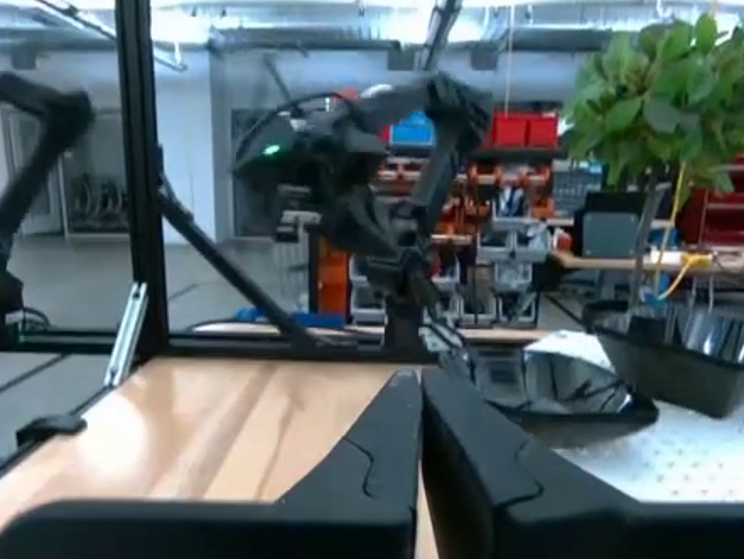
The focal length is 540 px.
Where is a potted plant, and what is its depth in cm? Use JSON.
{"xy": [682, 81], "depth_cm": 52.2}
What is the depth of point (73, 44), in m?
4.383
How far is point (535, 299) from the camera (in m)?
2.483
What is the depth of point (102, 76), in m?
4.430
